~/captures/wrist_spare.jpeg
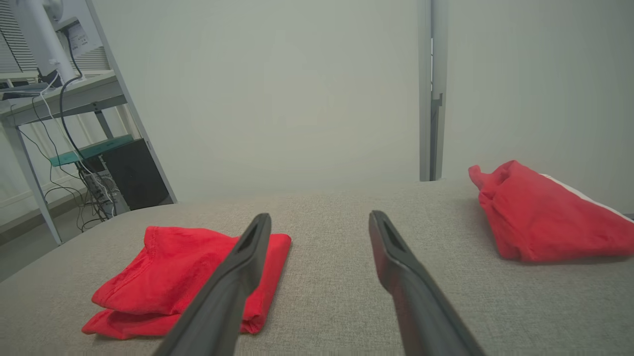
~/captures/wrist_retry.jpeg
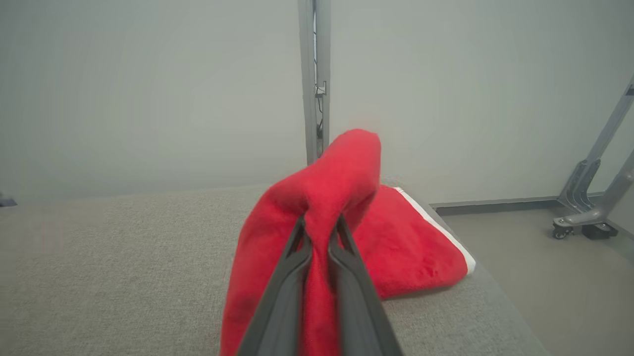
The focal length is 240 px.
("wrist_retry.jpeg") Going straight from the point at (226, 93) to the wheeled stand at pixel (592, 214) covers 133 cm.
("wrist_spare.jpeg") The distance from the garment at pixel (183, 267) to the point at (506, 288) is 35 cm.
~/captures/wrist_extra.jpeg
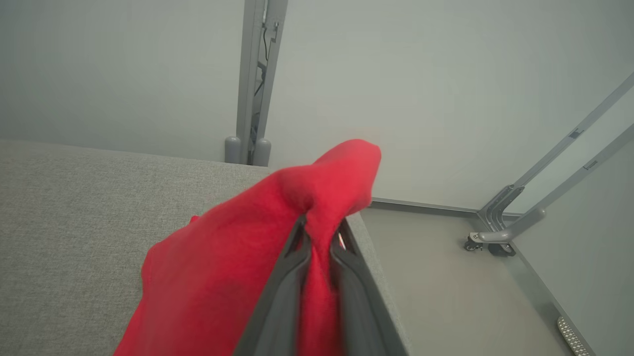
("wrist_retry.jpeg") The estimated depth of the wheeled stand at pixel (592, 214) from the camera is 87 cm.
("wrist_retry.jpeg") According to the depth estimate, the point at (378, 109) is 69 cm from the camera.
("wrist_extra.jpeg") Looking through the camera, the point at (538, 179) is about 87 cm away.
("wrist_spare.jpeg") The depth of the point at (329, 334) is 23 cm.
